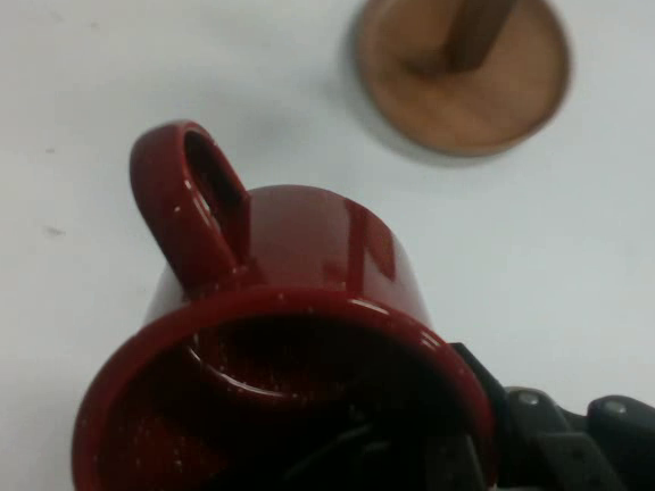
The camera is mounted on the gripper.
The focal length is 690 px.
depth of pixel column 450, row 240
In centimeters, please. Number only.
45.4
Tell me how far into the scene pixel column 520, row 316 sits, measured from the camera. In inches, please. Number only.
17.4
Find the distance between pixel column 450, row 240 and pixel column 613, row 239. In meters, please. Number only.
0.110
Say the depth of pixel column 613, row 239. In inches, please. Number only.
18.3
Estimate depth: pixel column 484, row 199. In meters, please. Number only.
0.464
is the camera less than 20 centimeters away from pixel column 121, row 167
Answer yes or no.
no
